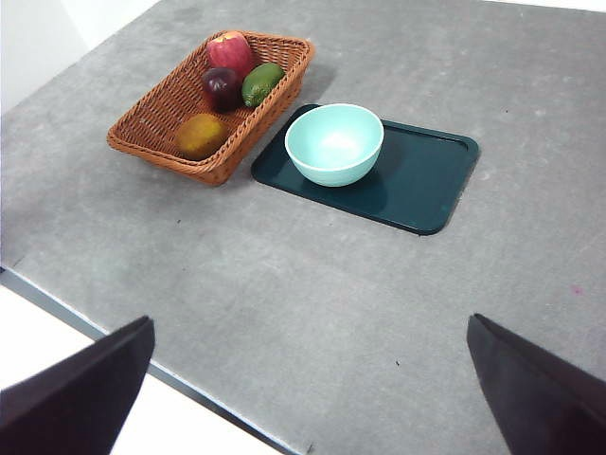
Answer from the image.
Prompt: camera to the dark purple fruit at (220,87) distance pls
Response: 62.1 centimeters

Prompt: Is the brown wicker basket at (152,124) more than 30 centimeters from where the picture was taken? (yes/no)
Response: Yes

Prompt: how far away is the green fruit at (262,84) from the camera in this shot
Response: 61.5 centimeters

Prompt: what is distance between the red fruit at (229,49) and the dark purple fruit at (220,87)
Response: 7.2 centimeters

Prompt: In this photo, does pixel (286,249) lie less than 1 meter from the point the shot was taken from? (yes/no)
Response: Yes

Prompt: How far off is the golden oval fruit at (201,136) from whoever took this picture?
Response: 56.9 centimeters

